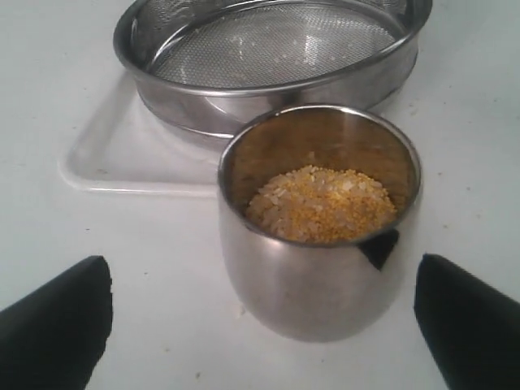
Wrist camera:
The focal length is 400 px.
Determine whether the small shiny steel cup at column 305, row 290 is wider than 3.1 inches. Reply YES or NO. NO
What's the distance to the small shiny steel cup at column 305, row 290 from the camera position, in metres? around 0.124 metres
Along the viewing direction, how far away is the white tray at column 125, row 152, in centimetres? around 25.7 centimetres
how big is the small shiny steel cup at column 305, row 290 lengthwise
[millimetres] around 87 millimetres
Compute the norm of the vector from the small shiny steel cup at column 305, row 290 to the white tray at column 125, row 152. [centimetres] around 17.4 centimetres
